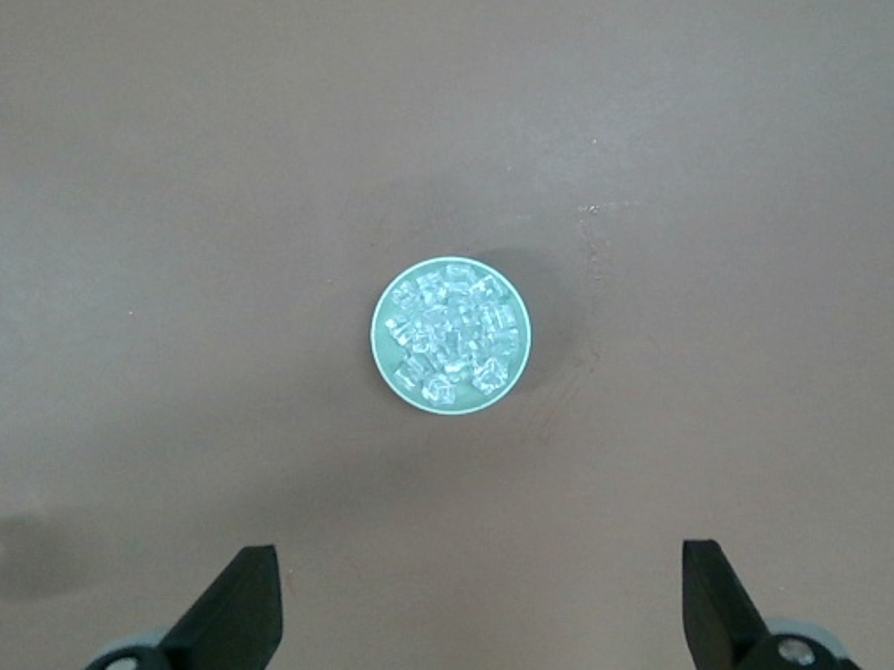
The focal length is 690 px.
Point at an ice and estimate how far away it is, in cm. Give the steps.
Pixel: (450, 335)
Edge pixels: (435, 269), (466, 389)
Span in the image = √((466 - 435)² + (389 - 269)²) = 124 px
Physical span ≈ 10.7 cm
Depth = focal length · physical span / span in the image = 690 · 10.7 / 124 = 59.5 cm
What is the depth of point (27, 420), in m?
0.625
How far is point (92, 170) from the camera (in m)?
0.602
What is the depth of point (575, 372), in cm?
63.4
